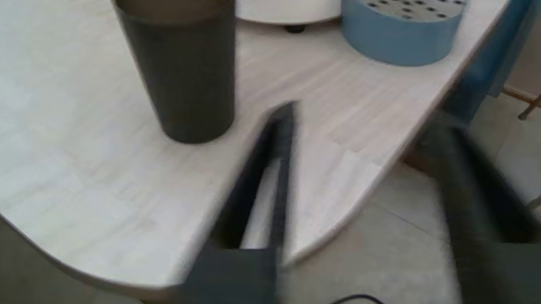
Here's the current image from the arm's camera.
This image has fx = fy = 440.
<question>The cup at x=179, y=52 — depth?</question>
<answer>Approximately 288 millimetres.</answer>
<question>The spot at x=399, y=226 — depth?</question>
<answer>Approximately 1245 millimetres.</answer>
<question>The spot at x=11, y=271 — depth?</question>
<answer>Approximately 1189 millimetres.</answer>
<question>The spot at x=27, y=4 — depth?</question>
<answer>Approximately 529 millimetres.</answer>
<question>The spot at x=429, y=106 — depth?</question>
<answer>Approximately 391 millimetres.</answer>
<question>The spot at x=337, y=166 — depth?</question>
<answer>Approximately 349 millimetres.</answer>
